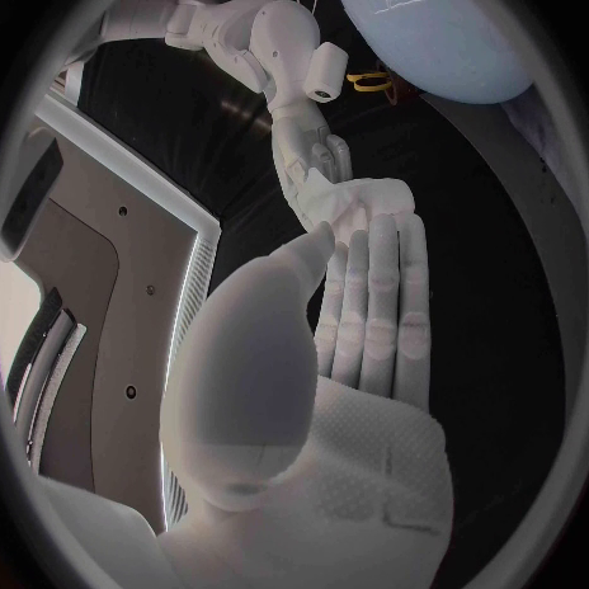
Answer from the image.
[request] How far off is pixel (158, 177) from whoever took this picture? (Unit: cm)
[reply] About 106.9 centimetres from the camera.
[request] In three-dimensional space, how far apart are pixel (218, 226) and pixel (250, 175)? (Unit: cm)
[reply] It's about 56.9 centimetres.
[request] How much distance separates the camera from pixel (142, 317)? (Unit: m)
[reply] The camera is 0.940 metres from pixel (142, 317).
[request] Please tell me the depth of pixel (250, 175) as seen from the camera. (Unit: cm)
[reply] It's about 123.3 centimetres away.
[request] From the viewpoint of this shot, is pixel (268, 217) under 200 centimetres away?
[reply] Yes.
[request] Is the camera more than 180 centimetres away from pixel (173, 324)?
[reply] No.
